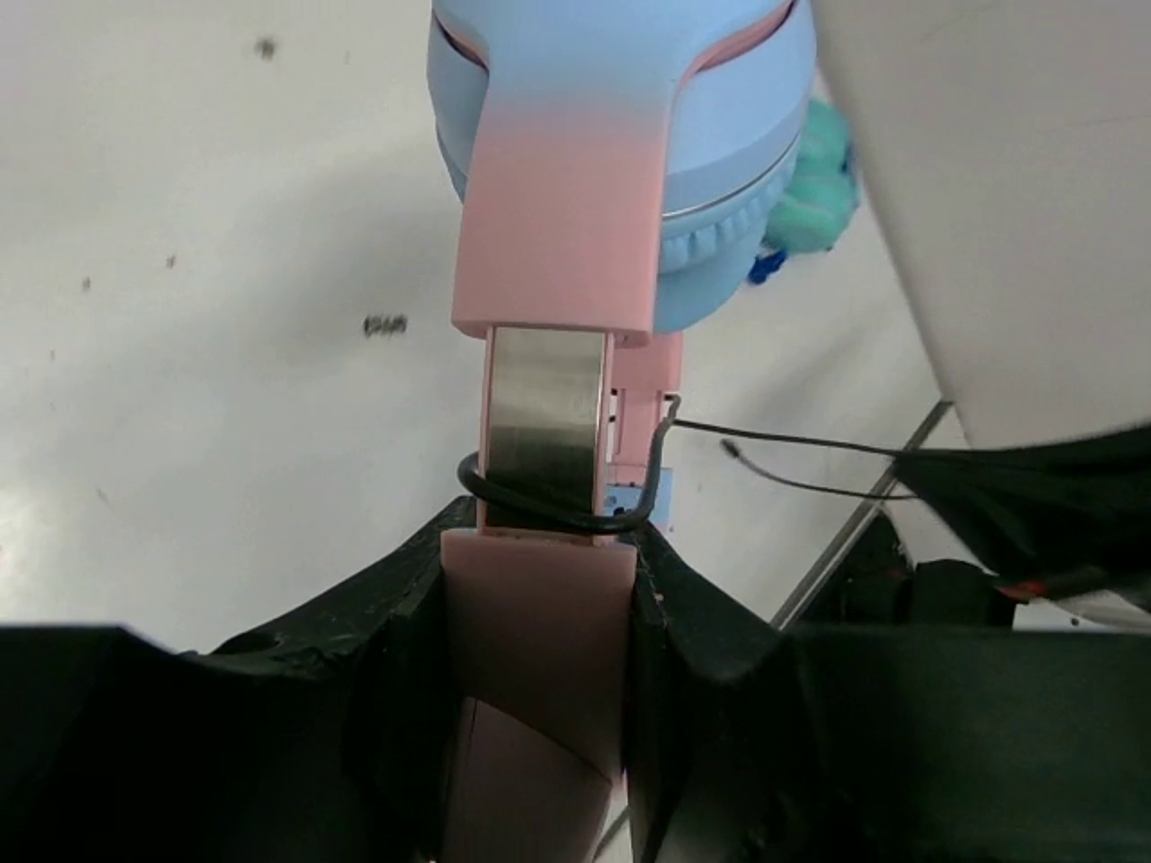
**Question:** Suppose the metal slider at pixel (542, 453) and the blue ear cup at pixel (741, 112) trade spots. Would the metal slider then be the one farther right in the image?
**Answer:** yes

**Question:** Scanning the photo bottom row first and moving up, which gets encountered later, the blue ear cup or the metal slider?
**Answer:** the blue ear cup

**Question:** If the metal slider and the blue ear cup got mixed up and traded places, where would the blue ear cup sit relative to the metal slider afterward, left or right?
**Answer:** left

